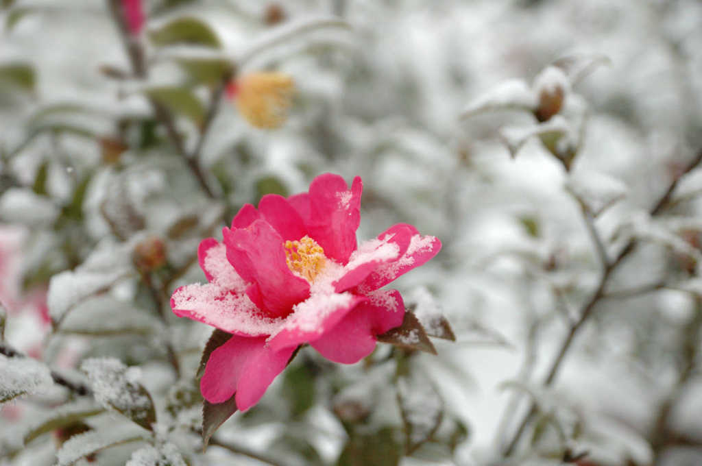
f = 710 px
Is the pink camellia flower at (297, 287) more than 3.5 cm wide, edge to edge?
yep
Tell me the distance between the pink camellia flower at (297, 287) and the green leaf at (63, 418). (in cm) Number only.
9.0
